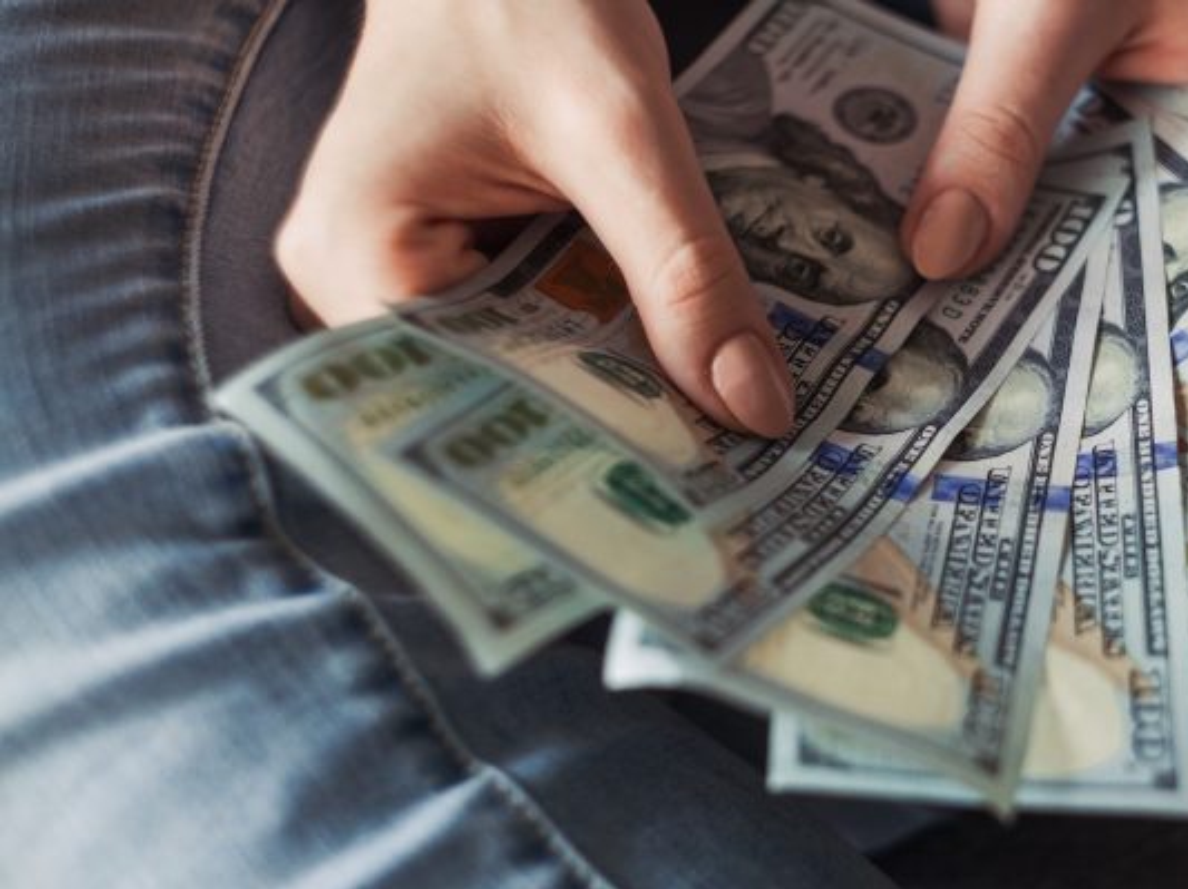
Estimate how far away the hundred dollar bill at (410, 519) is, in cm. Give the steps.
Edges: (296, 341), (576, 626)
Physical size: about 6.1 cm
Size in pixels = sqrt((576 - 296)^2 + (626 - 341)^2) = 400 px
Focal length: about 3140 px
Depth = focal length * physical size / size in pixels = 3140 * 6.1 / 400 = 47.9 cm
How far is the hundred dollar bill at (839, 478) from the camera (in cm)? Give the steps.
Edges: (405, 461), (1108, 216)
Physical size: about 11.9 cm
Size in pixels = sqrt((1108 - 405)^2 + (461 - 216)^2) = 744 px
Depth = focal length * physical size / size in pixels = 3140 * 11.9 / 744 = 50.2 cm
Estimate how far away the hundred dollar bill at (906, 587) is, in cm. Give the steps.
Edges: (1092, 252), (982, 802)
Physical size: about 9.1 cm
Size in pixels = sqrt((1092 - 982)^2 + (802 - 252)^2) = 561 px
Depth = focal length * physical size / size in pixels = 3140 * 9.1 / 561 = 50.9 cm
